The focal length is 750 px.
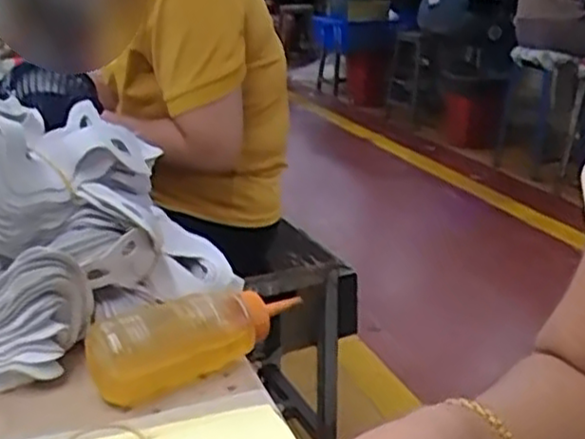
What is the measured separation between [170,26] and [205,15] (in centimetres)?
5.3

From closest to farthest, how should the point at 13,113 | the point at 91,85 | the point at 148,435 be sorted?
the point at 148,435 < the point at 13,113 < the point at 91,85

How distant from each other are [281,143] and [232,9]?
242 mm

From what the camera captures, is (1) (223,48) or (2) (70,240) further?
(1) (223,48)

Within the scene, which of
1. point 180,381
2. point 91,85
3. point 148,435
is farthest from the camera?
point 91,85

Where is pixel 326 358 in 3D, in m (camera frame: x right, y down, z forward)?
(0.059, 0.246, 1.332)

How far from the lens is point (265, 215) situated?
1.197 metres

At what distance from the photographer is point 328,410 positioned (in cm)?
137.9

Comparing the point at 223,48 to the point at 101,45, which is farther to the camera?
the point at 101,45

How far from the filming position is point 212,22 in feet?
3.307

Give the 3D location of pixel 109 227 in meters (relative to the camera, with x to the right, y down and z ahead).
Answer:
(-0.120, 0.005, 0.494)

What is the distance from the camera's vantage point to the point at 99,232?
49.2 centimetres

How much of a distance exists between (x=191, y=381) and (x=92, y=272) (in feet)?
0.325

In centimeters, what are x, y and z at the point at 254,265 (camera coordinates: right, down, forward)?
(-6.4, 7.9, 128.6)

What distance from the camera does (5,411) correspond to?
44.1cm

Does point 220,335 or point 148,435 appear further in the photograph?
point 220,335

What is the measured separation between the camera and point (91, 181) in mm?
507

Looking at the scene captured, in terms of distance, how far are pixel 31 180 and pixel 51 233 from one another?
4.1cm

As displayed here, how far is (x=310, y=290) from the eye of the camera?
4.121 feet

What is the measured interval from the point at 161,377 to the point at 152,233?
105mm

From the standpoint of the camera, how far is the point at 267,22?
1.101m

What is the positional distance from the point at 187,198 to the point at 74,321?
553 mm

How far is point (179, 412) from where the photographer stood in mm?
440
